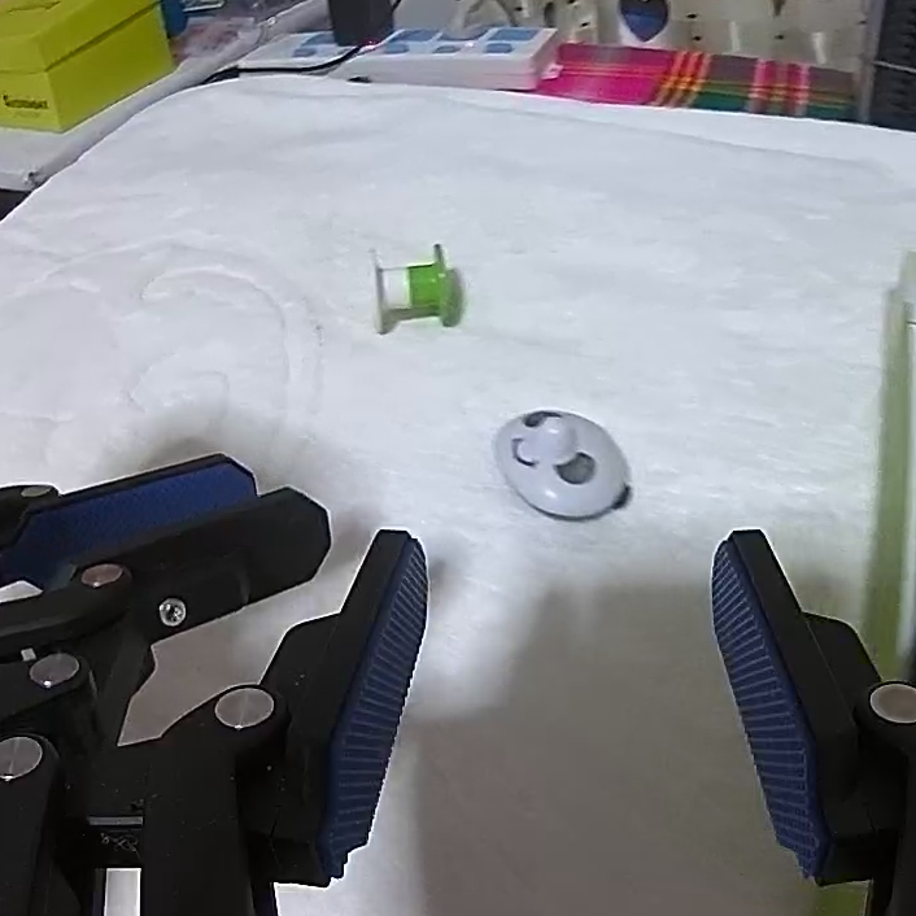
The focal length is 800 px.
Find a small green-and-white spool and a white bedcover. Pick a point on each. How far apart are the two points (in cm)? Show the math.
Small green-and-white spool: at (419, 287), depth ≈ 31.8 cm
White bedcover: at (698, 209), depth ≈ 37.9 cm
Difference across the image ≈ 13.1 cm
Depth difference = 37.9 − 31.8 = 6.1 cm
Total distance = √(difference across the image² + depth difference²) = √(13.1² + 6.1²) = 14.5 cm
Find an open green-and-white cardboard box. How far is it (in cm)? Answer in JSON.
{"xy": [899, 469], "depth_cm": 22.1}
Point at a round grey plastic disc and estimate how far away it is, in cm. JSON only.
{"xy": [562, 469], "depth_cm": 24.1}
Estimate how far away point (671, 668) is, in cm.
20.4
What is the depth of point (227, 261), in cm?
36.6
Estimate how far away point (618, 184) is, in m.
0.399
